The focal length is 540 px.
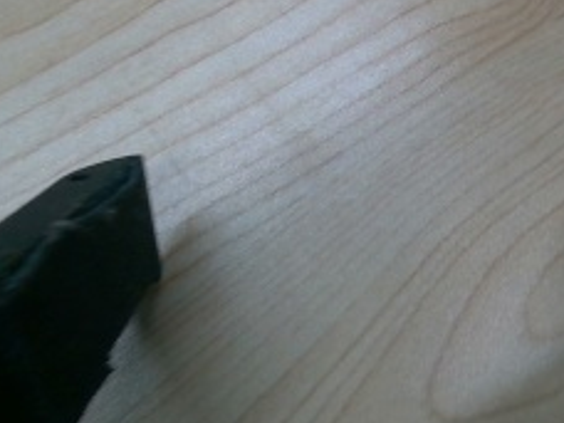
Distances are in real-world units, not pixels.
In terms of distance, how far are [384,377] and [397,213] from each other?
0.03 m

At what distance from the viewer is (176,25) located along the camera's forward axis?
0.12 m

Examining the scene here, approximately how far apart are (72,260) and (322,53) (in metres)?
0.07

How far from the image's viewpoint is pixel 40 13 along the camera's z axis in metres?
0.12

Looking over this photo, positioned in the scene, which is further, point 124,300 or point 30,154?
point 30,154

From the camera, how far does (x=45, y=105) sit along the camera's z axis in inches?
4.54

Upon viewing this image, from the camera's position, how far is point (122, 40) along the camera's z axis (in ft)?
0.39

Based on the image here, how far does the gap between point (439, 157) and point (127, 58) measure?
0.221ft

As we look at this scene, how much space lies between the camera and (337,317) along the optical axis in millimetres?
94

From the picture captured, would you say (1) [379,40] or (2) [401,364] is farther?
(1) [379,40]

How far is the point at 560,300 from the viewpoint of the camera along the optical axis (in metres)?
0.09

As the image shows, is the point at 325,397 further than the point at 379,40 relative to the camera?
No

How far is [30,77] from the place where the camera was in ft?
0.39

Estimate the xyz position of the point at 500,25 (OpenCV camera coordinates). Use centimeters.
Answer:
(4.7, -4.0, 10.8)

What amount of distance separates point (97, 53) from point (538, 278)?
9.9 centimetres

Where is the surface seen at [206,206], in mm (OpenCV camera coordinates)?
(-14, -1, 104)

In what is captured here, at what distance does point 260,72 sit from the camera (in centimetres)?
11.2

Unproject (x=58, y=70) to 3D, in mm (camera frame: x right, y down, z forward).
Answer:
(-45, -29, 118)

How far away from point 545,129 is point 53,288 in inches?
3.48

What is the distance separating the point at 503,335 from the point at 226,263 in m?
0.05

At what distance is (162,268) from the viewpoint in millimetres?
101
